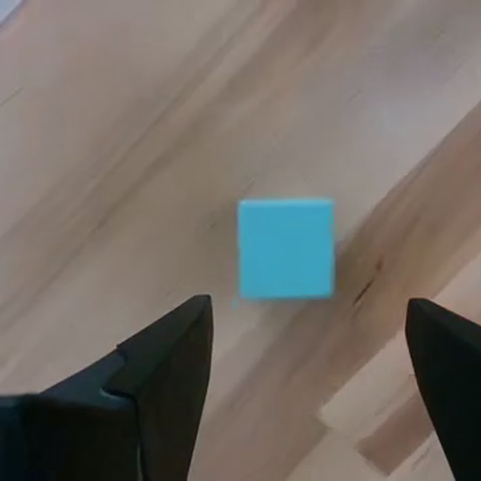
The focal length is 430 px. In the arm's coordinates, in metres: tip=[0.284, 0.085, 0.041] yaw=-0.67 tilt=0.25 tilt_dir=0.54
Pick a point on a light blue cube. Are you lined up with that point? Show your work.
Light blue cube: at (286, 250)
Going straight down, the gripper lands at: (309, 298)
Offset right in the image ≈ -0.007 m
Offset up in the image ≈ 0.015 m
Image right, in the arm's axes = (cos(yaw), sin(yaw)) = (cos(-0.67), sin(-0.67)) = (0.784, -0.621)
Image up, in the arm's axes = (-sin(yaw), cos(yaw)) = (0.621, 0.784)
Move = offset right * image right + offset up * image up = -0.007 * (0.784, -0.621) + 0.015 * (0.621, 0.784) = (0.004, 0.016) m
Goal = tip + move = (0.284, 0.085) + (0.004, 0.016) = (0.288, 0.101) m
Length of the move = sqrt(0.004^2 + 0.016^2) = 0.016 m
Lined up (within 0.02 m)? 0.016 < 0.02, so yes
